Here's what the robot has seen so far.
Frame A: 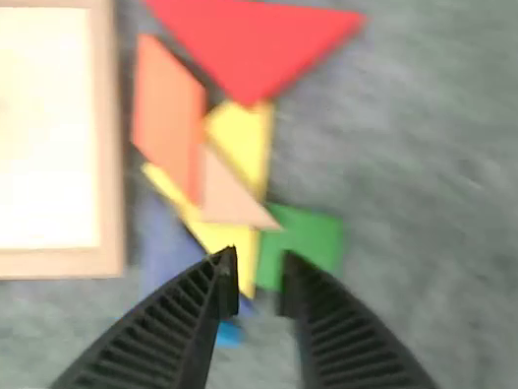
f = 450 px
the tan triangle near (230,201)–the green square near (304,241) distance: 4 cm.
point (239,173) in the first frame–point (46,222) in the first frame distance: 8 cm.
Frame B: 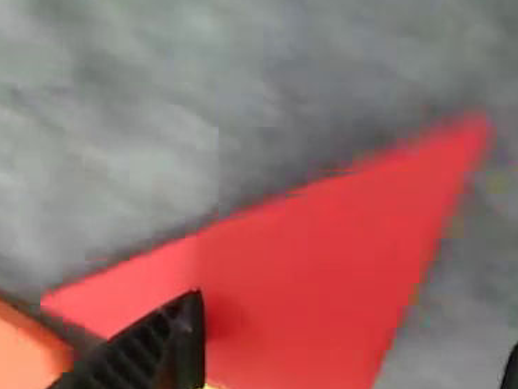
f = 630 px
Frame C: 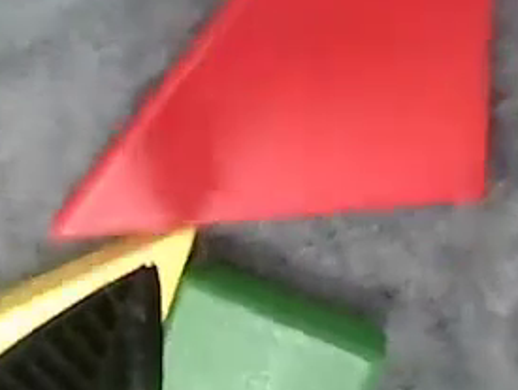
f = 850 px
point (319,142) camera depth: 13 cm.
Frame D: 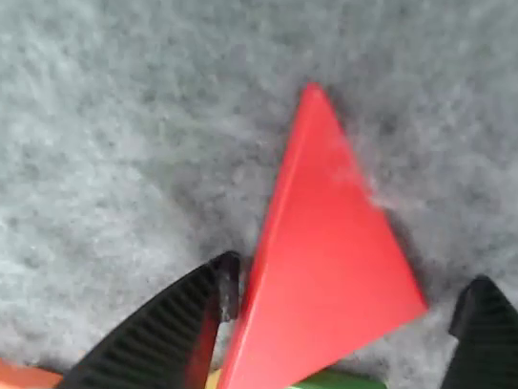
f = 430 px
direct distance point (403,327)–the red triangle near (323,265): 4 cm.
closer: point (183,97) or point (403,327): Point (183,97).
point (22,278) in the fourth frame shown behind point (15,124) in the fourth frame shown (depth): 2 cm.
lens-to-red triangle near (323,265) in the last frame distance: 11 cm.
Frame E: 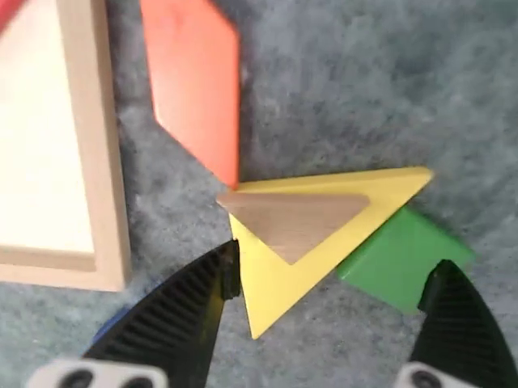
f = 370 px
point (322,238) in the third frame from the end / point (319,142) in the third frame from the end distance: 2 cm.
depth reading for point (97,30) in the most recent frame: 10 cm.
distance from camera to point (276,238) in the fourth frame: 10 cm.
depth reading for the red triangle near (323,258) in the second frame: 12 cm.
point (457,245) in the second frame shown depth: 13 cm.
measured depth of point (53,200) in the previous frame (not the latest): 11 cm.
